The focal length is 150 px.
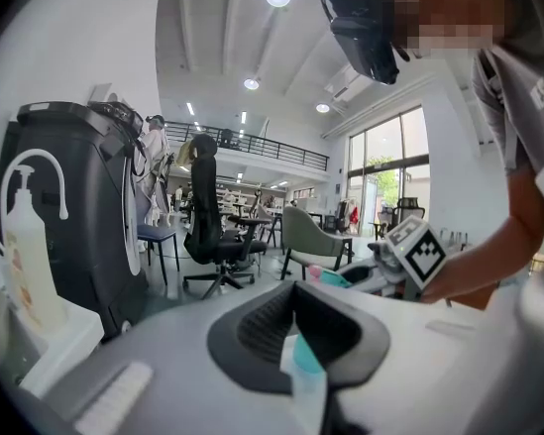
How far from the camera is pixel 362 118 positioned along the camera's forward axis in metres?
4.44

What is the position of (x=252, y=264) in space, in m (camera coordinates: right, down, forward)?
(-0.239, 0.555, 1.759)

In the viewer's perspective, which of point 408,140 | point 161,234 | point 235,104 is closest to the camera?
point 161,234

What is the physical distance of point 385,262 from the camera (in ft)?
0.61

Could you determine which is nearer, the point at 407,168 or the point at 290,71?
the point at 407,168

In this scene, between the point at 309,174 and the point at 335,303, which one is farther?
the point at 309,174

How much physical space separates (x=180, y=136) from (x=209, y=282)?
6395 mm

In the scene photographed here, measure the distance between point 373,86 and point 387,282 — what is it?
21.798ft

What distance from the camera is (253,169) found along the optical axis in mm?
6717

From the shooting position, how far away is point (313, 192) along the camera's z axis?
7.44 metres

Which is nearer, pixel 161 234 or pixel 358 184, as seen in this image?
pixel 161 234

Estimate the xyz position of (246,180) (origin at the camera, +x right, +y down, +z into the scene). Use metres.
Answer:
(-1.351, -1.885, 7.598)

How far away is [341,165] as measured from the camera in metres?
5.97

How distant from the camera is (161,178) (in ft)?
5.35

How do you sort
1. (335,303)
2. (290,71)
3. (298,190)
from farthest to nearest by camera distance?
(298,190), (290,71), (335,303)

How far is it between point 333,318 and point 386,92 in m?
6.07

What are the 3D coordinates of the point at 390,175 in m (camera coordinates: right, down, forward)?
(4.057, -1.398, 4.086)

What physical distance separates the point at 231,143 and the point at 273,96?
2.93 meters

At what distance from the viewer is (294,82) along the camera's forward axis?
4651 mm

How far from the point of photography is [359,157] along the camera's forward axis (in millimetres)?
5343

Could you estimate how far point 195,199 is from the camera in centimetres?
102.1

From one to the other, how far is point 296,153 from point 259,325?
7.11 metres

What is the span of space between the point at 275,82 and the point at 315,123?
8.683 feet
